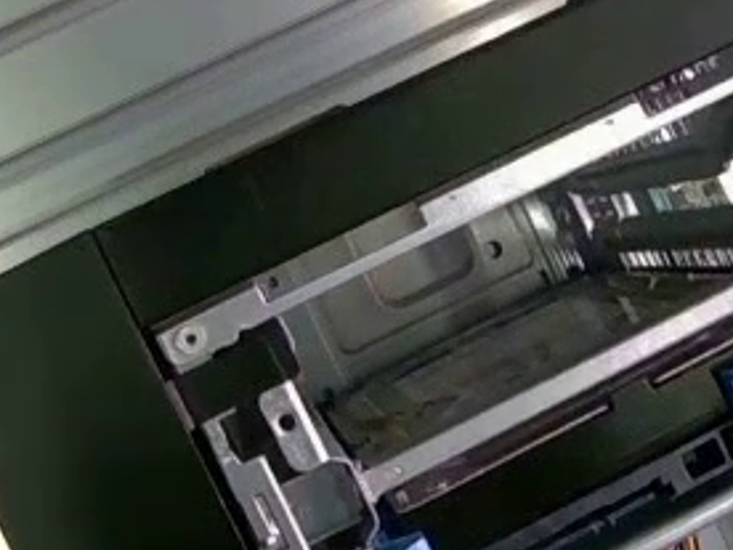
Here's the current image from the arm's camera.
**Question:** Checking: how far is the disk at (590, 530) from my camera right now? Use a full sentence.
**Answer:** From the lens, the disk at (590, 530) is about 21 cm away.

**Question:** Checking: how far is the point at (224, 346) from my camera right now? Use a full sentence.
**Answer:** From the lens, the point at (224, 346) is about 18 cm away.

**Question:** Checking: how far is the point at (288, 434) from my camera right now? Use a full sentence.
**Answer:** From the lens, the point at (288, 434) is about 19 cm away.

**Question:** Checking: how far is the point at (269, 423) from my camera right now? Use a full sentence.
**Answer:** From the lens, the point at (269, 423) is about 19 cm away.

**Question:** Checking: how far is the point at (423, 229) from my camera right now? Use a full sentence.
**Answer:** From the lens, the point at (423, 229) is about 19 cm away.

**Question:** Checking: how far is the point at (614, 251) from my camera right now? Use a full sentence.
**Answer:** From the lens, the point at (614, 251) is about 34 cm away.

